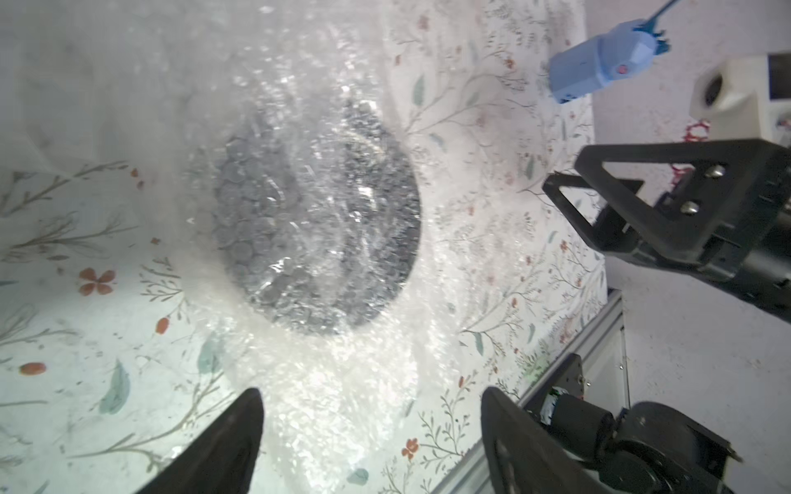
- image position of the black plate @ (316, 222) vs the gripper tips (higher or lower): Higher.
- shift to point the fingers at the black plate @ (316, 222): Left by 4.3 centimetres, up by 1.6 centimetres.
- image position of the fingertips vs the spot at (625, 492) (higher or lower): Higher.
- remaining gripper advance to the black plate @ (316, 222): 11.3 centimetres.
